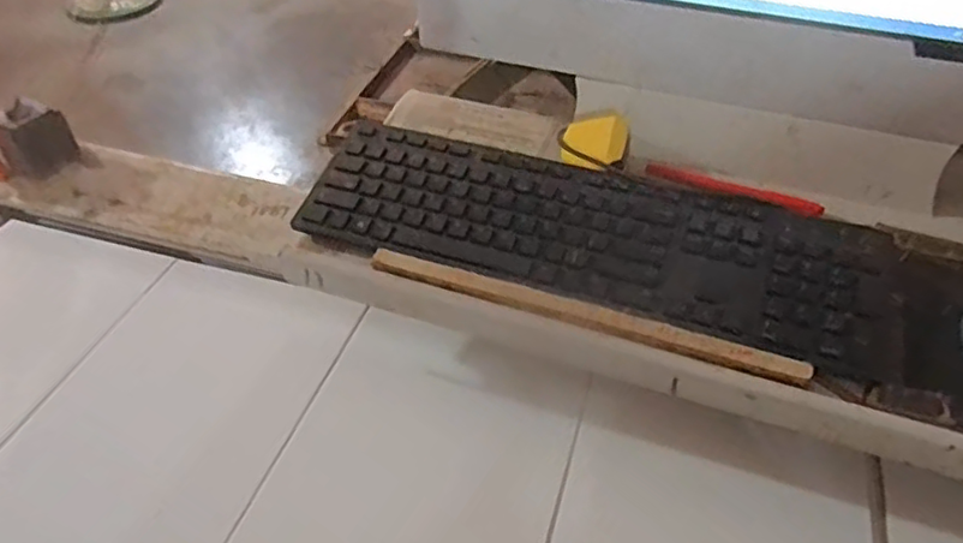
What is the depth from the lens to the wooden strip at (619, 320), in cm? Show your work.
Edges: (373, 256), (812, 377)
Actual span parallel to the image plane ≈ 32.4 cm
Span in pixels = √((812 - 373)² + (377 - 256)²) = 455 px
Focal length ≈ 710 px
Distance = focal length × actual span / span in pixels = 710 × 32.4 / 455 = 50.6 cm
